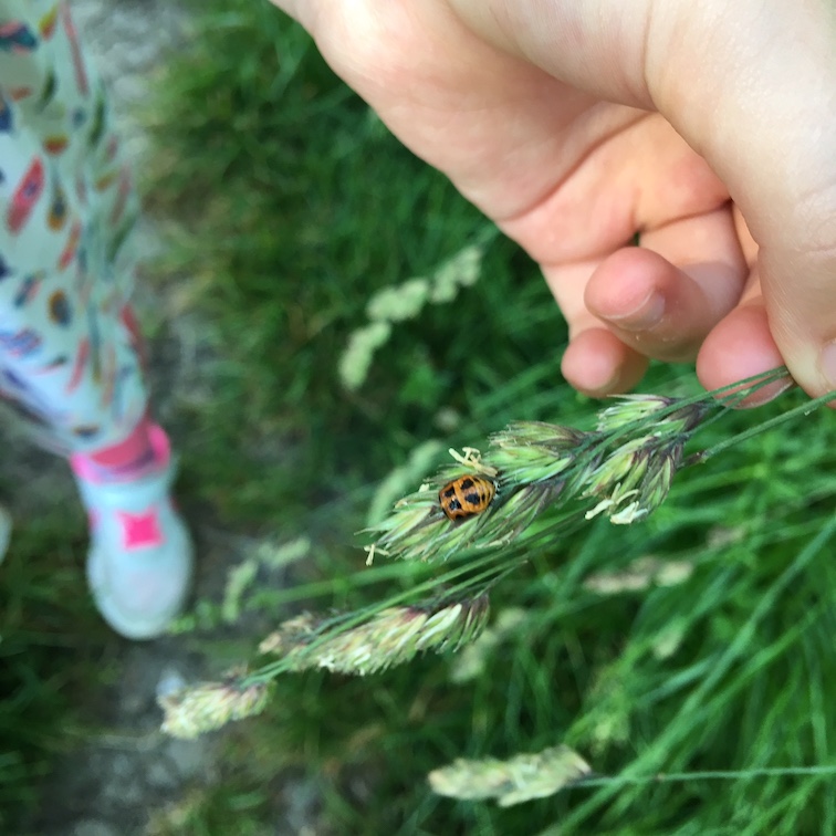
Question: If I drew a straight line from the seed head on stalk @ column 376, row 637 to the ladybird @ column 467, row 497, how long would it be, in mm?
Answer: 21 mm

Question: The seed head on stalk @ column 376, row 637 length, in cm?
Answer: 2.7 cm

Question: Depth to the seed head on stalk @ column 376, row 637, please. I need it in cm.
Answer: 14.3 cm

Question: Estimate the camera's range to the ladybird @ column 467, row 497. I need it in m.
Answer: 0.136 m

